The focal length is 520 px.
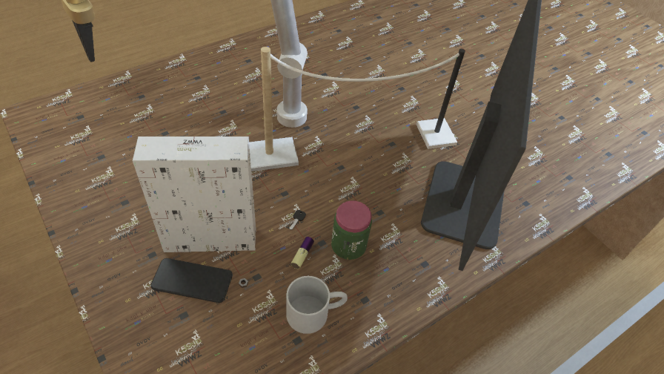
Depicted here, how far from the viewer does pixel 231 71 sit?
56.81 inches

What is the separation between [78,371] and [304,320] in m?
1.29

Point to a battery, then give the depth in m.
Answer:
(302,252), 1.062 m

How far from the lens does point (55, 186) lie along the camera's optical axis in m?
1.15

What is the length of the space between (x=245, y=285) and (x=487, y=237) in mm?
529

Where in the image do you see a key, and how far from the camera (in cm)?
(298, 217), 113.7 cm

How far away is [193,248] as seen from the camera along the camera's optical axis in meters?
1.06

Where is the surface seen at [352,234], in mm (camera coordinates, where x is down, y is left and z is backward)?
(93, -40, -1008)

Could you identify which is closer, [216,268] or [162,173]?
[162,173]

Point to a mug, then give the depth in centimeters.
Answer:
(310, 301), 101.2 centimeters

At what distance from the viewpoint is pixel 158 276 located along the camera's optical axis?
40.13 inches

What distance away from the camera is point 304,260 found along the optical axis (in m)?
1.07

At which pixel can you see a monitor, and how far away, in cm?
(487, 152), 100.5 cm

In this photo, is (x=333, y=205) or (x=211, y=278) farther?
(x=333, y=205)

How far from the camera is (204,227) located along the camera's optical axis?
100.5 cm

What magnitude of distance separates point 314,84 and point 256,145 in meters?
0.29

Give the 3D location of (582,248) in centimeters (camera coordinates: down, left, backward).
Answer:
(27.2, -111.4, -230.1)

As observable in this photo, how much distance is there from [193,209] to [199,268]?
0.473 feet

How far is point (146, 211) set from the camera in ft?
3.69

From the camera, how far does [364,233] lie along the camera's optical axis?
101.5cm

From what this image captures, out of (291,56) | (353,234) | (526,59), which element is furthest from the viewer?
(291,56)
